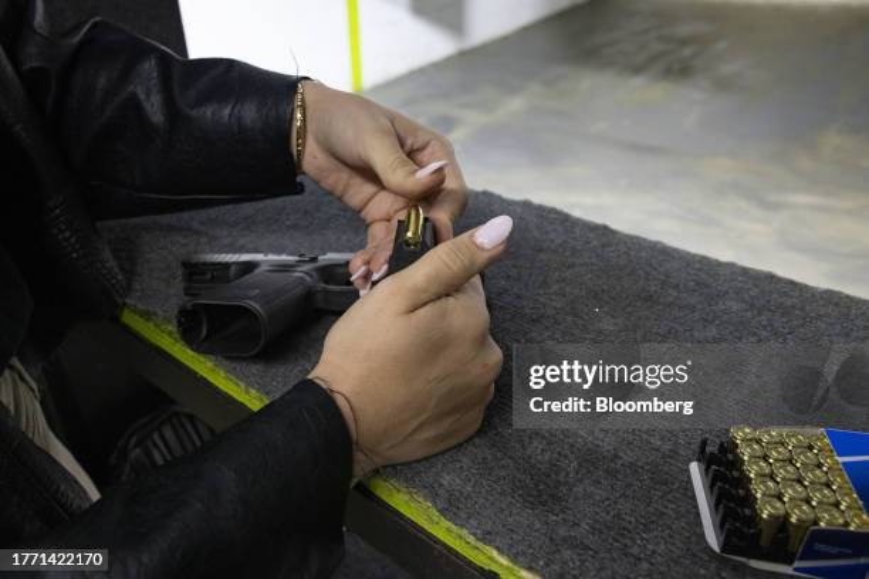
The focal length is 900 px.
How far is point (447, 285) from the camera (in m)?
0.443
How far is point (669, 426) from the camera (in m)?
0.476
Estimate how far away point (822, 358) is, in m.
0.504
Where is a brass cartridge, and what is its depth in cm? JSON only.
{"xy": [798, 522], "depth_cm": 38.8}
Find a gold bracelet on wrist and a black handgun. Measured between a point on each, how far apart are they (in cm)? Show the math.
Gold bracelet on wrist: pixel (300, 125), depth ≈ 56.6 cm
Black handgun: pixel (257, 297), depth ≈ 52.0 cm
Gap across the image ≈ 10.9 cm
Depth gap = 56.6 - 52.0 = 4.6 cm
Straight-line distance = √(gap across the image² + depth gap²) = √(10.9² + 4.6²) = 11.8 cm
